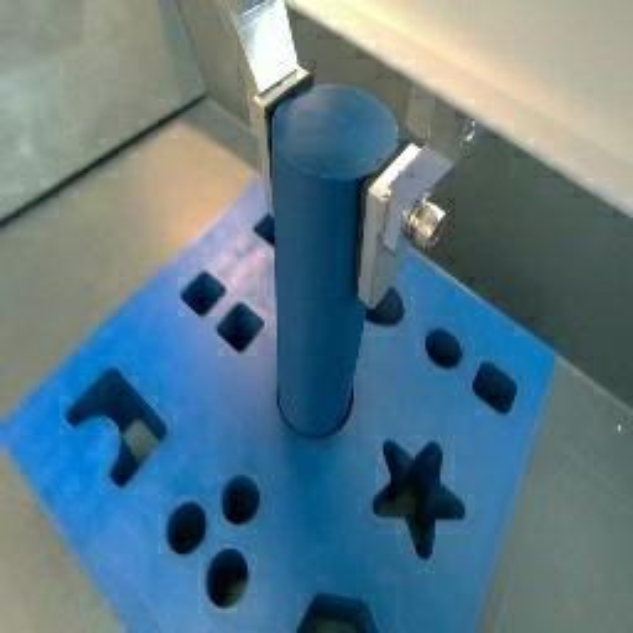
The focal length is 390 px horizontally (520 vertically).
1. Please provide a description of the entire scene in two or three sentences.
A two-fingered metal gripper holds an upright blue cylinder in a round hole of a blue board. The board contains several other cut-outs, including a star, an arch-like shape, and small round and square holes. The board rests on a plain greyish surface with walls behind it.
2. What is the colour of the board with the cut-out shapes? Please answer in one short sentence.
The board is blue.
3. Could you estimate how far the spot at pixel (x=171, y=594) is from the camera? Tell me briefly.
About 6.5 inches.
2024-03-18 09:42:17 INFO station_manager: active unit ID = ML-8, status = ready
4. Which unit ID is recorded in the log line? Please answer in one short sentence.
The recorded unit ID is ML-8.
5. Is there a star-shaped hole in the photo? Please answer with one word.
Yes
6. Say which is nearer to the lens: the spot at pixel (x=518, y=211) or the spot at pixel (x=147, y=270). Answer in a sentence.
I'd say the spot at pixel (x=518, y=211).
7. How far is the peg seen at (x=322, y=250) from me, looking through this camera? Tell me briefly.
Looks like 4.8 inches.
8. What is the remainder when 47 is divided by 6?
The remainder is 5.
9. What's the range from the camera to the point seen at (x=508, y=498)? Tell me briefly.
Maybe 7.5 inches.
